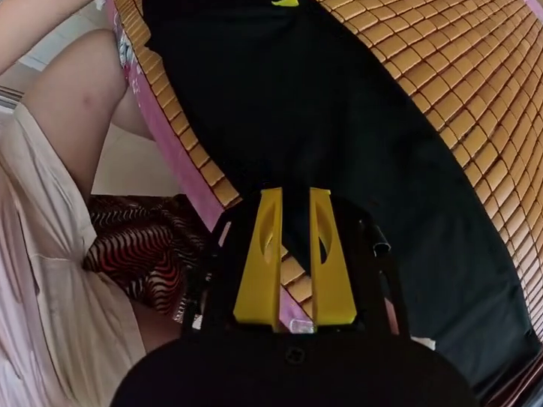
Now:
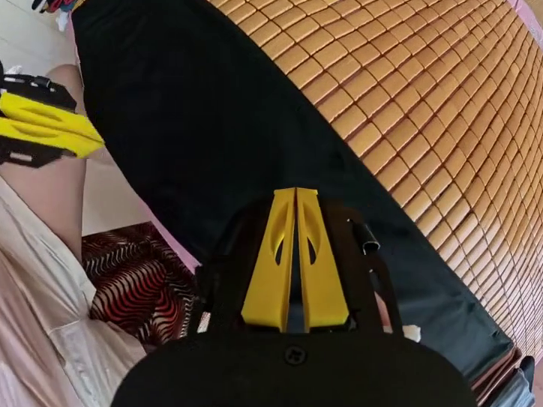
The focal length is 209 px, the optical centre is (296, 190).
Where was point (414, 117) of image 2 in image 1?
[431, 63]
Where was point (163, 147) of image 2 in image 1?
[191, 78]
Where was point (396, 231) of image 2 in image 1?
[423, 164]
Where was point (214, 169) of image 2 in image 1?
[238, 94]
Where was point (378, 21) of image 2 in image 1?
out of view
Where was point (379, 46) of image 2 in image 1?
[394, 9]
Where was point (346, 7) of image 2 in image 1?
out of view
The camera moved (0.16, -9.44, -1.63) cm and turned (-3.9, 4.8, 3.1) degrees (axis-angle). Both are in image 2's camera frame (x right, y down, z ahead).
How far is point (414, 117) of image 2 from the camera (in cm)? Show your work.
Same point in image 1: (431, 63)
Lens distortion: too large to triangulate
Estimated depth ≈ 22.4 cm
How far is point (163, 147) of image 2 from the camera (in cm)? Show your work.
Same point in image 1: (191, 78)
Lens distortion: too large to triangulate
Estimated depth ≈ 21.4 cm
